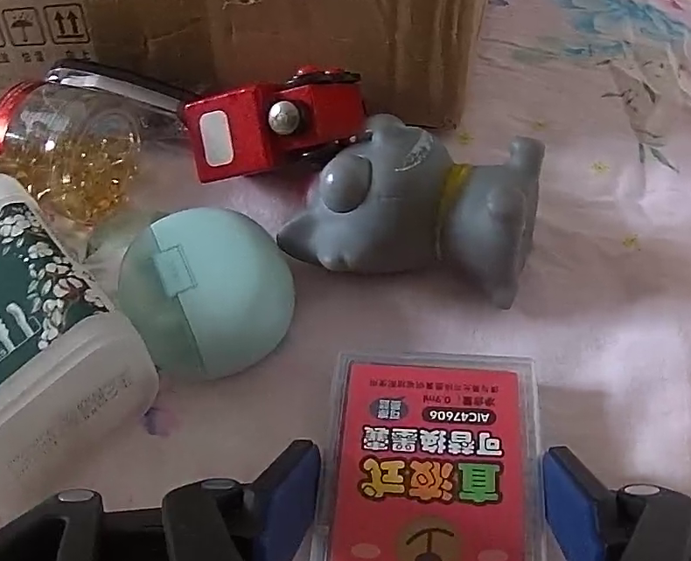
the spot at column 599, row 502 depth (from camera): 0.092 metres
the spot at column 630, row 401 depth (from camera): 0.171 metres
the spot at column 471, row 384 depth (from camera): 0.151 metres
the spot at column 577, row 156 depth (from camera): 0.243 metres
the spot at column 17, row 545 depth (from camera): 0.077 metres
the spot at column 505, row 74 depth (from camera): 0.285 metres
